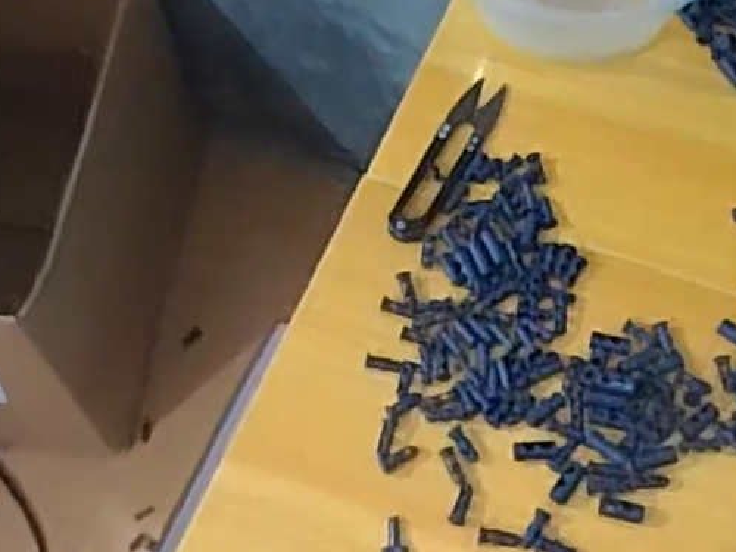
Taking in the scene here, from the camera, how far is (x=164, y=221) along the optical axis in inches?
40.16

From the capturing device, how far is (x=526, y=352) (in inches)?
18.18

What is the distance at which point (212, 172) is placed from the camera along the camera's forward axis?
1097mm

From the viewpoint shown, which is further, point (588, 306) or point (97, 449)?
point (97, 449)

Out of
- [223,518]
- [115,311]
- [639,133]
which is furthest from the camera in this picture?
[115,311]

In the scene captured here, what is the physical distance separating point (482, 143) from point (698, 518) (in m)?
0.203

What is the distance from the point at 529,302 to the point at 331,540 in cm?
13.4

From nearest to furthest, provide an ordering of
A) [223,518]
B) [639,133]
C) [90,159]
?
[223,518]
[639,133]
[90,159]

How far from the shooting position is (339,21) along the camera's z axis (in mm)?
917

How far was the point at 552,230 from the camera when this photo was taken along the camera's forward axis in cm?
48.9

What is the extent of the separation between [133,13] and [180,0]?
12.7 cm

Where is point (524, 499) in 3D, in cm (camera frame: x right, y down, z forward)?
(6.4, 9.2, 43.4)

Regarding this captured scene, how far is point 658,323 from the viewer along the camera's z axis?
463 millimetres

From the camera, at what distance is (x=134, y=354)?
99.7 centimetres

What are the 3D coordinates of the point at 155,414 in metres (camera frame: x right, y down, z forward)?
(-0.196, 0.128, 1.007)

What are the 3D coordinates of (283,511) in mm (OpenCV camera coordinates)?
(-34, 96, 439)

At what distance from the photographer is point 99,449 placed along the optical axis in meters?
0.960

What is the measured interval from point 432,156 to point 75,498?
23.50 inches

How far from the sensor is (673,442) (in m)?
0.438

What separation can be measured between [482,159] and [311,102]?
1.804 ft

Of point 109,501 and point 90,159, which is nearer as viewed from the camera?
point 90,159

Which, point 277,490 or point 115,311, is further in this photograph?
point 115,311

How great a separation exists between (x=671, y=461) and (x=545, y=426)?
5.4 cm
